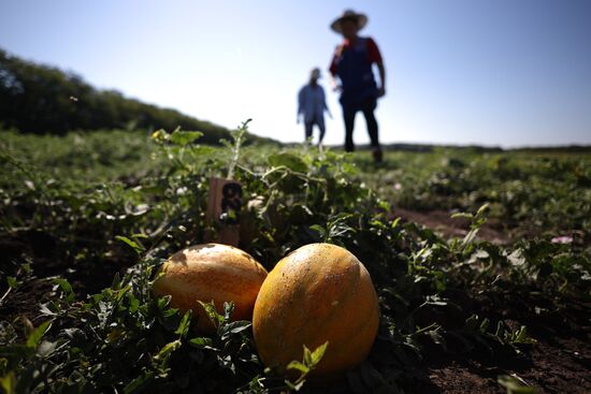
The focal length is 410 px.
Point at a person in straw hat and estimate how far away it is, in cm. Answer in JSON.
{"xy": [357, 76], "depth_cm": 422.2}
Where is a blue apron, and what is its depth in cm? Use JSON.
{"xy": [356, 75], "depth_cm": 422.4}
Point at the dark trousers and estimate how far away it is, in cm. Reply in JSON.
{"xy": [369, 121], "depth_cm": 422.7}
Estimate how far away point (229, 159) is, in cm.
193.5
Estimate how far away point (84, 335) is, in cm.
140.8
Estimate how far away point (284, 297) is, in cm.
140.6
